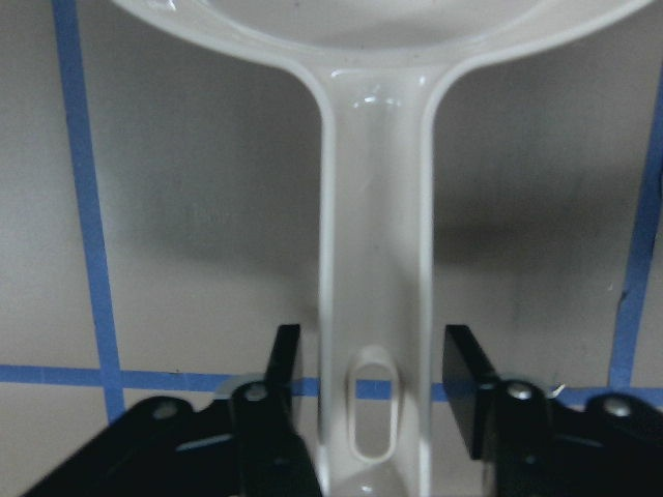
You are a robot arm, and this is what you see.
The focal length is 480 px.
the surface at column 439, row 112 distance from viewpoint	19.8cm
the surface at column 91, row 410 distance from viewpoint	23.9cm
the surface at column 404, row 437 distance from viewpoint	16.7cm
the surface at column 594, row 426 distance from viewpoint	9.9cm
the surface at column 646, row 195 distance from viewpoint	20.0cm
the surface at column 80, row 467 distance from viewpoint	8.6cm
